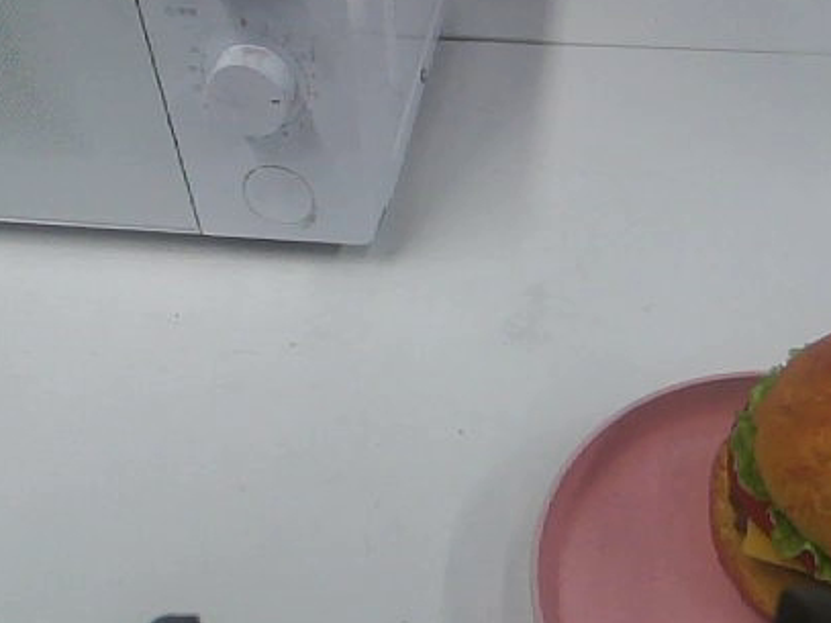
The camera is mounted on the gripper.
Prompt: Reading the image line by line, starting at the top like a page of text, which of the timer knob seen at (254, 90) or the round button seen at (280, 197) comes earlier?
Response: the timer knob

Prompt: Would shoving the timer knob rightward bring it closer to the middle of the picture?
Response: yes

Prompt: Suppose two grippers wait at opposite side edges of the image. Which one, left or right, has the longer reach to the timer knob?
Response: right

